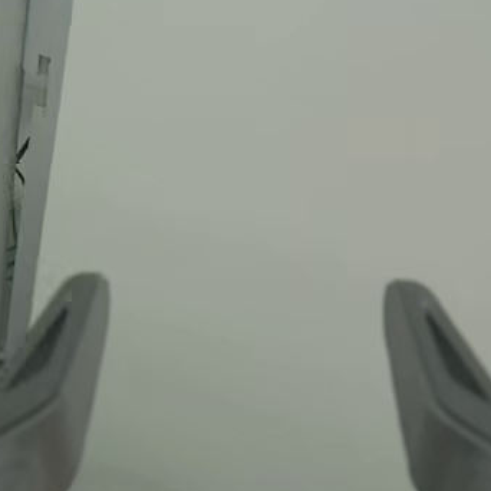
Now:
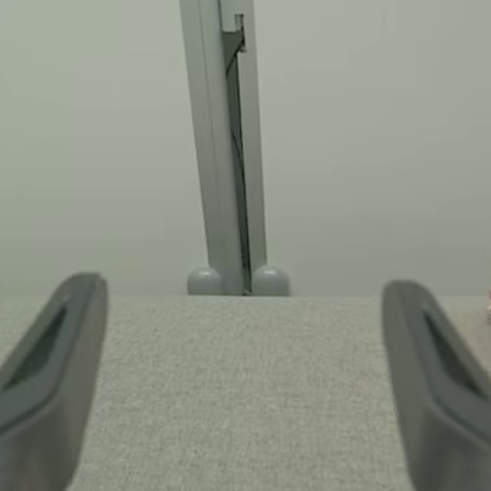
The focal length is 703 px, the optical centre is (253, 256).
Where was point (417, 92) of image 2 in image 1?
[244, 221]
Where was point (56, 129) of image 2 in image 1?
out of view
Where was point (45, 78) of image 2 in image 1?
out of view
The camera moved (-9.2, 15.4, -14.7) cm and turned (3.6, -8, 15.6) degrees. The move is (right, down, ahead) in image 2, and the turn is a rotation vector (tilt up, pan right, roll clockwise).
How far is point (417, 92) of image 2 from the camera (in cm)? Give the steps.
In image 1: (244, 221)
Lens distortion: small
Without the rotation = (244, 221) rotated by (-3.6, 8, -15.6) degrees = (338, 255)
Disparity in y = 255 − 92 = 163 px
Pixels from centre = 255 − 256 = -1 px
Depth = (focal length × move down − pixels from centre × move ahead) ÷ disparity = (703 × 15.4 − (-1) × (-14.7)) ÷ 163 = (10826.2 − 14.7) ÷ 163 = 10811.5 ÷ 163 = 66.3 cm
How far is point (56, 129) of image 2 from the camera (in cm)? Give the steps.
In image 1: out of view, so can't triangulate
Estimated depth ≈ 72.6 cm
